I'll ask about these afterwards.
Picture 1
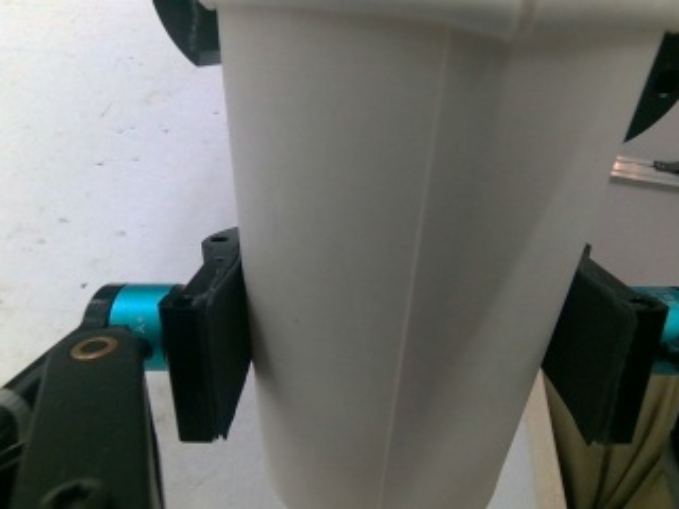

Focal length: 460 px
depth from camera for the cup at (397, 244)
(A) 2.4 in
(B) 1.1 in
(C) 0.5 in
(A)

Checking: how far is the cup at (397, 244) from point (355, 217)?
0.3 in.

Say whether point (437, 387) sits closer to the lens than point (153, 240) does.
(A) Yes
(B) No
(A)

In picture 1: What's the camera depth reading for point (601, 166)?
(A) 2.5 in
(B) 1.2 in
(A)

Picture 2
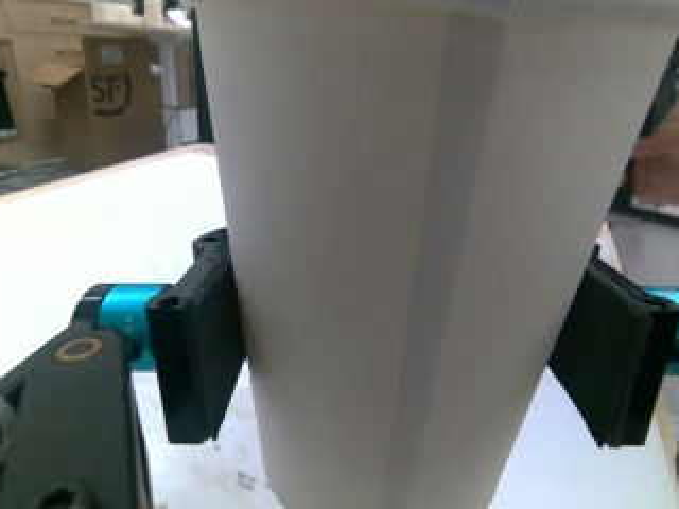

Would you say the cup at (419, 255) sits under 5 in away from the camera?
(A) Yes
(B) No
(A)

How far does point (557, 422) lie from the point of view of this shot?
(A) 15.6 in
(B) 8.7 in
(B)

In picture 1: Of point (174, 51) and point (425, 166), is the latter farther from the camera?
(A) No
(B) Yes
(A)

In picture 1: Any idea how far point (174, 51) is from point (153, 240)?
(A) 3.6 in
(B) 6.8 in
(B)

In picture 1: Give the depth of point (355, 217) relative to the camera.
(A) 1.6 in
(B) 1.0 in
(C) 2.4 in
(C)

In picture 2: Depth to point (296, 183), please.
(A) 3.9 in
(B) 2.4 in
(B)

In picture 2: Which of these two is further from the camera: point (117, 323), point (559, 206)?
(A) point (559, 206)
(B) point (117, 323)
(B)

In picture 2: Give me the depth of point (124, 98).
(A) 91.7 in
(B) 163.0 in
(A)

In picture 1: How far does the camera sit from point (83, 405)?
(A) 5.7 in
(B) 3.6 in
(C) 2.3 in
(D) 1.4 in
(C)

